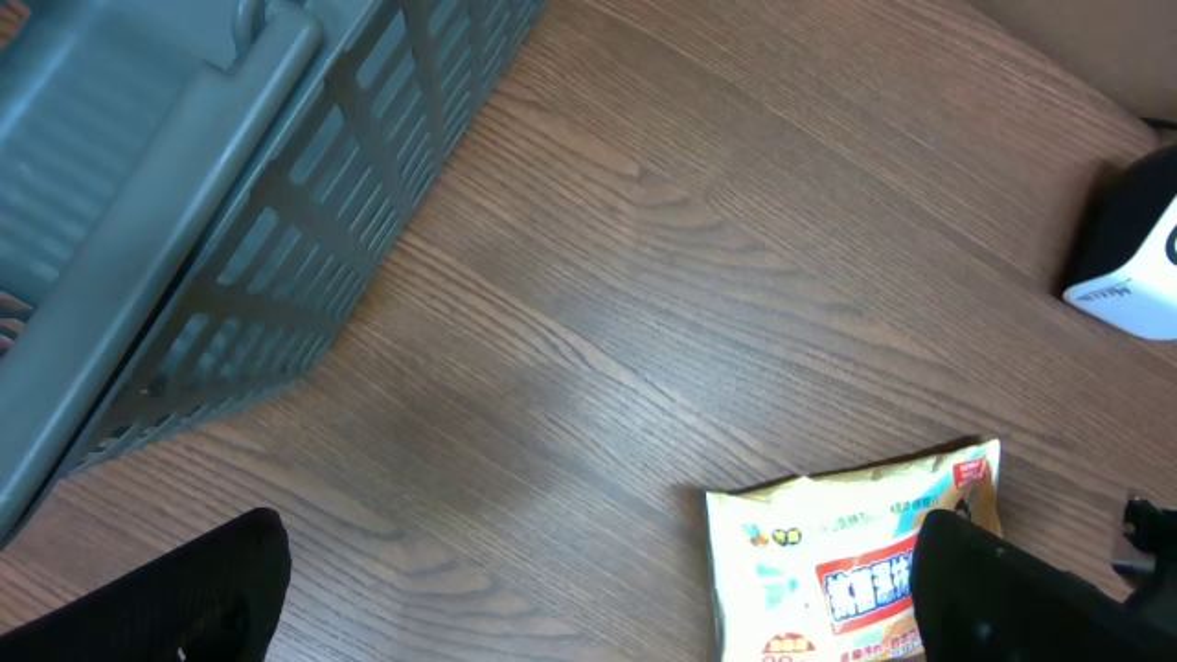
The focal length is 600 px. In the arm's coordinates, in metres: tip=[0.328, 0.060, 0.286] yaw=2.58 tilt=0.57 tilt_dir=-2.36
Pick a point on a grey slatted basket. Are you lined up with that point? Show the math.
Grey slatted basket: at (234, 228)
Spot straight below the gripper: (522, 431)
Gap right in the image ≈ -0.084 m
Gap up in the image ≈ 0.066 m
Image right, in the arm's axes = (cos(yaw), sin(yaw)) = (cos(2.58), sin(2.58)) = (-0.846, 0.533)
Image up, in the arm's axes = (-sin(yaw), cos(yaw)) = (-0.533, -0.846)
Move = gap right × image right + gap up × image up = -0.084 × (-0.846, 0.533) + 0.066 × (-0.533, -0.846) = (0.036, -0.101) m
New position = tip + move = (0.328, 0.060) + (0.036, -0.101) = (0.364, -0.041) m
Length of the move = √(0.036² + (-0.101)²) = 0.107 m
Lined up (within 0.02 m)? 0.107 ≥ 0.02, so no
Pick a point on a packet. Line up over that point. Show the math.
Packet: at (811, 534)
Spot straight below the gripper: (522, 431)
Gap right in the image ≈ 0.191 m
Gap up in the image ≈ -0.067 m
Image right, in the arm's axes = (cos(yaw), sin(yaw)) = (cos(2.58), sin(2.58)) = (-0.846, 0.533)
Image up, in the arm's axes = (-sin(yaw), cos(yaw)) = (-0.533, -0.846)
Move = gap right × image right + gap up × image up = 0.191 × (-0.846, 0.533) + (-0.067) × (-0.533, -0.846) = (-0.126, 0.158) m
New position = tip + move = (0.328, 0.060) + (-0.126, 0.158) = (0.202, 0.218) m
Length of the move = √((-0.126)² + 0.158²) = 0.202 m
Lined up before moving (within 0.02 m)? 0.202 ≥ 0.02, so no
